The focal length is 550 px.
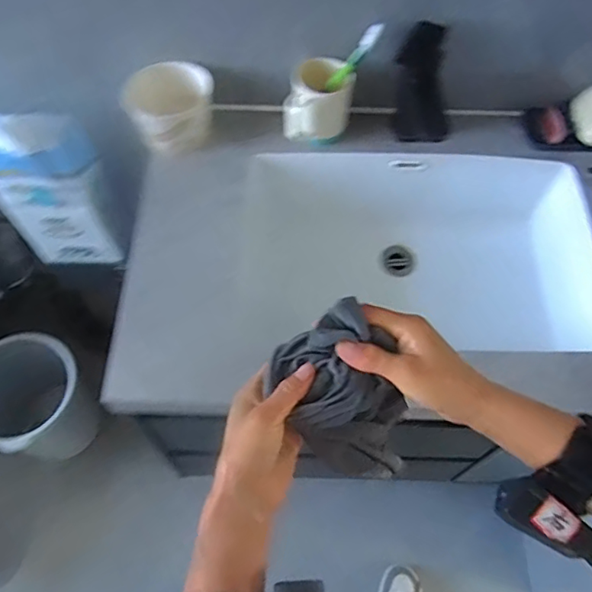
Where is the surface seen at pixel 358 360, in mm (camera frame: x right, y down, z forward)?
(46, 47, 396)

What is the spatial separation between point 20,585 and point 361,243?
3.843 feet

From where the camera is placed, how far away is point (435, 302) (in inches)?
36.59

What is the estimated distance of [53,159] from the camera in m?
0.866

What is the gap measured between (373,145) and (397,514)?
102.3 cm

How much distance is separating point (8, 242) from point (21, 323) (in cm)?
33.7

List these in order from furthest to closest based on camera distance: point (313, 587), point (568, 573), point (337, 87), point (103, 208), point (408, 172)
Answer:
point (568, 573)
point (103, 208)
point (408, 172)
point (337, 87)
point (313, 587)

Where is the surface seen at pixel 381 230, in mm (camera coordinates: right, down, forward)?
(143, -109, 912)

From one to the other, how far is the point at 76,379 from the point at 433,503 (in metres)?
0.956

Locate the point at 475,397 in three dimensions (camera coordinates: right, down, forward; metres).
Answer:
(0.127, 0.072, 0.387)

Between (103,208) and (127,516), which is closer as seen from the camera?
(103,208)

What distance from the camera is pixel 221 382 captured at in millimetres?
701

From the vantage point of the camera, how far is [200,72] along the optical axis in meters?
0.798

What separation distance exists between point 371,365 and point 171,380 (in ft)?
1.174

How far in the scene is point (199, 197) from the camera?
77.8 centimetres

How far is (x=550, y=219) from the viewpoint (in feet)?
2.772

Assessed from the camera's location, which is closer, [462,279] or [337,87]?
[337,87]

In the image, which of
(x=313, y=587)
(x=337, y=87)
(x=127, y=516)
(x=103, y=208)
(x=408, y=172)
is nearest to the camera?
(x=313, y=587)

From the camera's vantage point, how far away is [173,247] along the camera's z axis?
736 millimetres

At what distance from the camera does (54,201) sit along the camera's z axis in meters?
0.930

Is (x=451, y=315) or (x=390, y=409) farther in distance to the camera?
(x=451, y=315)

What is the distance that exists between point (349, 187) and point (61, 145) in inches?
18.16

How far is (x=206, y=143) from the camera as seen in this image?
2.706ft
